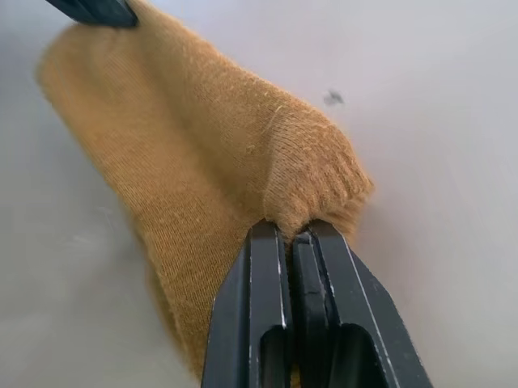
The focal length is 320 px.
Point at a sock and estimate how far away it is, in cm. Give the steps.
Location: (207, 151)
Endpoints: (125, 206), (310, 106)
Apparent size = √((310 − 125)² + (206 − 106)²) = 210 px
True size ≈ 7.2 cm
Distance = focal length × true size ÷ apparent size = 320 × 7.2 ÷ 210 = 11.0 cm
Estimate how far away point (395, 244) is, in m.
0.106
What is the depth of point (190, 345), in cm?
8.8
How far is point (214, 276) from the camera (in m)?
0.095
